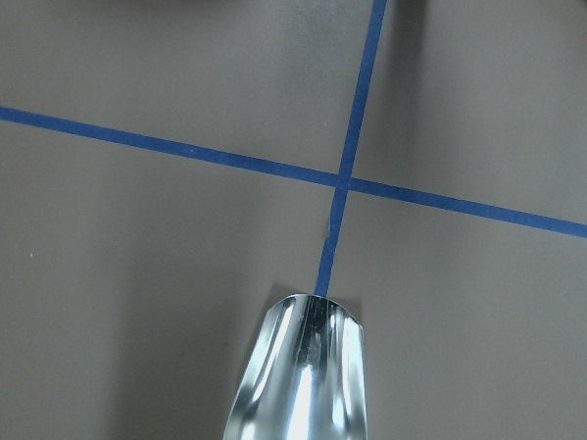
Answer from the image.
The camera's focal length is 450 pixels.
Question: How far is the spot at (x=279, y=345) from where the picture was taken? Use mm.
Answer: Somewhere near 323 millimetres.

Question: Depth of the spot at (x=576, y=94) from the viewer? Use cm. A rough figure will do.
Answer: I'd estimate 35 centimetres.

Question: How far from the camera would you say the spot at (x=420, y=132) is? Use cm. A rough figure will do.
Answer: About 35 centimetres.

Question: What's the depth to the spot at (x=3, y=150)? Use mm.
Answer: The camera is 344 millimetres from the spot at (x=3, y=150).

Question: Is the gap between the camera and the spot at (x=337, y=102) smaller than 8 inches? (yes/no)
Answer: No

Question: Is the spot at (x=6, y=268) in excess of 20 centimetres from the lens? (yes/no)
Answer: Yes

